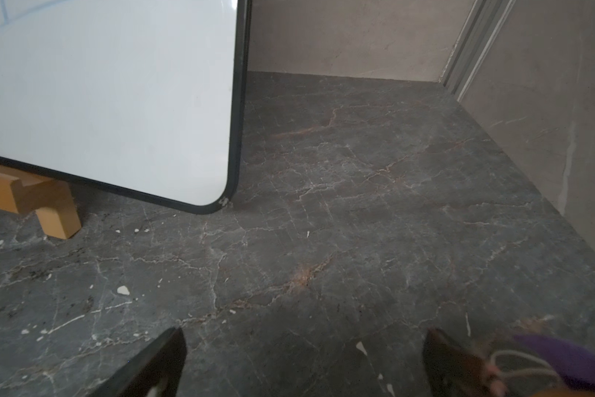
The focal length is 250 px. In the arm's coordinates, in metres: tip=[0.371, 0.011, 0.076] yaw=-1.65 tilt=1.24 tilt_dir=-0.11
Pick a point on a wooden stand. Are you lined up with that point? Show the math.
Wooden stand: pixel (38, 195)
Going straight down, the gripper lands at: (299, 379)
Error right in the picture ≈ -0.169 m
Error up in the picture ≈ 0.076 m
Picture right, in the arm's axes = (cos(yaw), sin(yaw)) = (cos(-1.65), sin(-1.65)) = (-0.079, -0.997)
Picture up, in the arm's axes = (-sin(yaw), cos(yaw)) = (0.997, -0.079)
Move = error right · picture right + error up · picture up = -0.169 · (-0.079, -0.997) + 0.076 · (0.997, -0.079) = (0.089, 0.162) m
New position = tip + move = (0.371, 0.011) + (0.089, 0.162) = (0.460, 0.173) m
Length of the move = √(0.089² + 0.162²) = 0.185 m
Lined up (within 0.02 m)? 0.185 ≥ 0.02, so no
